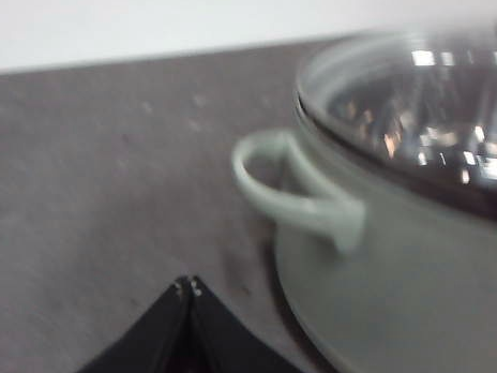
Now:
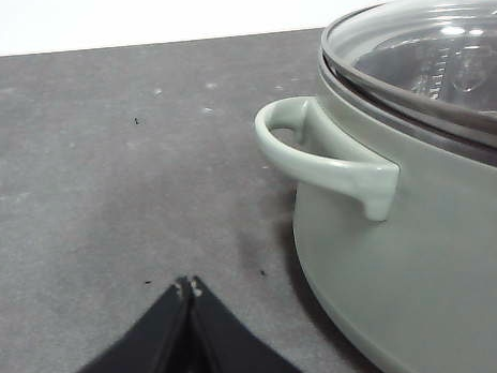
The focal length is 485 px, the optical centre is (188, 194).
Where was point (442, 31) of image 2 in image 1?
[416, 59]
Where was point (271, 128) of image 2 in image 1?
[248, 162]
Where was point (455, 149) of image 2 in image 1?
[415, 190]
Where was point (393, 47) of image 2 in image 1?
[368, 76]
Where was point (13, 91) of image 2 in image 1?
[4, 108]
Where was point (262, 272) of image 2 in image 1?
[246, 290]
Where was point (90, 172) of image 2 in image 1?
[80, 191]
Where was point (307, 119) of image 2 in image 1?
[283, 152]
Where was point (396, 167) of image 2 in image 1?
[363, 205]
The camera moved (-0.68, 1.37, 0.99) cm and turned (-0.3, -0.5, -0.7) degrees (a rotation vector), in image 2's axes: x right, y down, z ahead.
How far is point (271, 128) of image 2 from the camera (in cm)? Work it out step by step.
In image 1: (248, 162)
Lens distortion: small
Corrected for the turn = (248, 162) rotated by (0.3, 0.5, 0.7) degrees = (253, 160)
Shift in y = 160 - 128 = 32 px
Pixels from centre = 160 - 194 = -34 px
Depth = (focal length × move down - pixels from centre × move ahead) / shift = (485 × 1.37 - (-34) × 0.99) / 32 = (664.45 - (-33.66)) / 32 = 698.11 / 32 = 21.8 cm
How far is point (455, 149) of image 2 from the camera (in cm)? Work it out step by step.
In image 1: (415, 190)
Lens distortion: small
Corrected for the turn = (415, 190) rotated by (0.3, 0.5, 0.7) degrees = (420, 190)
Shift in y = 190 - 149 = 41 px
Pixels from centre = 190 - 194 = -4 px
Depth = (focal length × move down - pixels from centre × move ahead) / shift = (485 × 1.37 - (-4) × 0.99) / 41 = (664.45 - (-3.96)) / 41 = 668.41 / 41 = 16.3 cm
